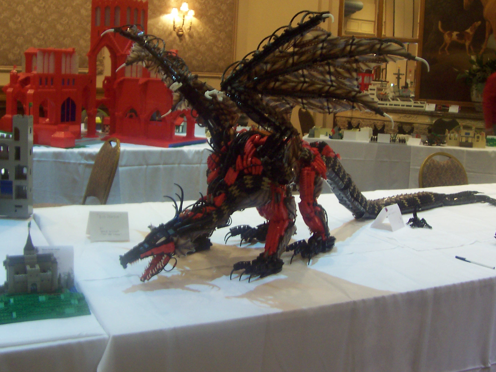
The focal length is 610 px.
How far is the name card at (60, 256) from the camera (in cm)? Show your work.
Edge pixels: (38, 253), (73, 253)
Real size ~ 10.0 cm
Apparent size = 73 - 38 = 35 px
Distance = focal length * real size / apparent size = 610 * 10.0 / 35 = 174.3 cm
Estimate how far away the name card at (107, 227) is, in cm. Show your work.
Edge pixels: (87, 226), (128, 226)
Real size ~ 15.2 cm
Apparent size = 128 - 87 = 41 px
Distance = focal length * real size / apparent size = 610 * 15.2 / 41 = 226.1 cm
